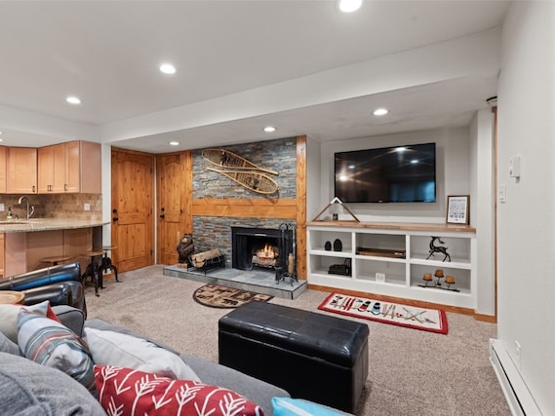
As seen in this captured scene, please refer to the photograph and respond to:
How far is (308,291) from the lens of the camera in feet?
13.1

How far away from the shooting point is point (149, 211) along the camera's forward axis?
553 centimetres

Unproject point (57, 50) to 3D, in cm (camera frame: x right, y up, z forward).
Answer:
(-181, 129, 227)

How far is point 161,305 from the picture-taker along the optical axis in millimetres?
3396

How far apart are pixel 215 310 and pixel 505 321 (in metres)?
2.62

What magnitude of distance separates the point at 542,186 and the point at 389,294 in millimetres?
2477

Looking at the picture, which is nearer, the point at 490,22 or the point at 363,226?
the point at 490,22

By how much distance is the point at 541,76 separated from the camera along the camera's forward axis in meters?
1.48

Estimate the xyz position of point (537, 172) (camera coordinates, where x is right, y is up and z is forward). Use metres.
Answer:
(1.34, 0.18, 1.54)

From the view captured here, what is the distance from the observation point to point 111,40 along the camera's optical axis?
2158mm

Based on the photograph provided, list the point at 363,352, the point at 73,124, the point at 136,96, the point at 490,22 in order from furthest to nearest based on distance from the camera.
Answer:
the point at 73,124 > the point at 136,96 > the point at 490,22 > the point at 363,352

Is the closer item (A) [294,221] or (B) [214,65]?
(B) [214,65]

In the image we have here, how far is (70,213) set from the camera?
4.96m

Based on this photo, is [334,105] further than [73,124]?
No

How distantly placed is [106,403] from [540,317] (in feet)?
6.31

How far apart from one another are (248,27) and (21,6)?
146 cm

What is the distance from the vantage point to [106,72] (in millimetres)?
2674

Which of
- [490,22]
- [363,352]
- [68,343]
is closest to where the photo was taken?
[68,343]

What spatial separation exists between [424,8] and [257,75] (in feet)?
4.86

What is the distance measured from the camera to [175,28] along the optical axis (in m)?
2.06

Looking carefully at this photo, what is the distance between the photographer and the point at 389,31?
218 cm

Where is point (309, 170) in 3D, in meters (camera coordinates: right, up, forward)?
(0.46, 0.54, 4.24)

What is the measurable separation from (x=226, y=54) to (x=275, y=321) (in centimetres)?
216
